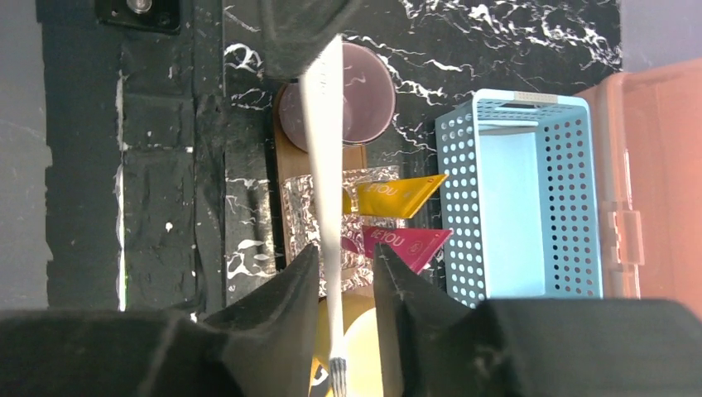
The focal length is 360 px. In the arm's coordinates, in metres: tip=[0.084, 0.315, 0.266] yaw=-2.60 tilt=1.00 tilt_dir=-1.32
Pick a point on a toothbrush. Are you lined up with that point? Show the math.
Toothbrush: at (325, 165)
Where the gripper would land, going straight down: (343, 247)
Gap right in the picture ~ -0.014 m
Gap up in the picture ~ 0.032 m
Picture right, in the arm's axes = (cos(yaw), sin(yaw)) = (cos(-2.60), sin(-2.60)) = (-0.857, -0.516)
Picture up, in the arm's axes = (-sin(yaw), cos(yaw)) = (0.516, -0.857)
Move = gap right * picture right + gap up * picture up = -0.014 * (-0.857, -0.516) + 0.032 * (0.516, -0.857) = (0.029, -0.020) m
Target = tip + move = (0.084, 0.315) + (0.029, -0.020) = (0.113, 0.295) m
Length of the move = sqrt(0.029**2 + (-0.020)**2) = 0.035 m
Lined up (within 0.02 m)? 0.035 >= 0.02, so no
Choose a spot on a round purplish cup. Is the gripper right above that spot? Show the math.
Round purplish cup: at (365, 92)
Where the gripper would land, going straight down: (343, 247)
Gap right in the picture ~ 0.095 m
Gap up in the picture ~ 0.138 m
Picture right, in the arm's axes = (cos(yaw), sin(yaw)) = (cos(-2.60), sin(-2.60)) = (-0.857, -0.516)
Picture up, in the arm's axes = (-sin(yaw), cos(yaw)) = (0.516, -0.857)
Move = gap right * picture right + gap up * picture up = 0.095 * (-0.857, -0.516) + 0.138 * (0.516, -0.857) = (-0.010, -0.167) m
Target = tip + move = (0.084, 0.315) + (-0.010, -0.167) = (0.074, 0.148) m
Length of the move = sqrt((-0.010)**2 + (-0.167)**2) = 0.167 m
Lined up (within 0.02 m)? 0.167 >= 0.02, so no
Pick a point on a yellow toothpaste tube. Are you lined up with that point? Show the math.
Yellow toothpaste tube: at (396, 198)
Where the gripper would land, going straight down: (343, 247)
Gap right in the picture ~ 0.084 m
Gap up in the picture ~ 0.030 m
Picture right, in the arm's axes = (cos(yaw), sin(yaw)) = (cos(-2.60), sin(-2.60)) = (-0.857, -0.516)
Picture up, in the arm's axes = (-sin(yaw), cos(yaw)) = (0.516, -0.857)
Move = gap right * picture right + gap up * picture up = 0.084 * (-0.857, -0.516) + 0.030 * (0.516, -0.857) = (-0.057, -0.069) m
Target = tip + move = (0.084, 0.315) + (-0.057, -0.069) = (0.027, 0.246) m
Length of the move = sqrt((-0.057)**2 + (-0.069)**2) = 0.089 m
Lined up (within 0.02 m)? 0.089 >= 0.02, so no
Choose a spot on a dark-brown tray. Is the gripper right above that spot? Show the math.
Dark-brown tray: at (290, 165)
Where the gripper would land, going straight down: (343, 247)
Gap right in the picture ~ 0.035 m (as if seen from straight overhead; perspective puts the point's pixel left of the landing spot)
Gap up in the picture ~ 0.070 m
Picture right, in the arm's axes = (cos(yaw), sin(yaw)) = (cos(-2.60), sin(-2.60)) = (-0.857, -0.516)
Picture up, in the arm's axes = (-sin(yaw), cos(yaw)) = (0.516, -0.857)
Move = gap right * picture right + gap up * picture up = 0.035 * (-0.857, -0.516) + 0.070 * (0.516, -0.857) = (0.006, -0.078) m
Target = tip + move = (0.084, 0.315) + (0.006, -0.078) = (0.090, 0.237) m
Length of the move = sqrt(0.006**2 + (-0.078)**2) = 0.078 m
Lined up (within 0.02 m)? 0.078 >= 0.02, so no
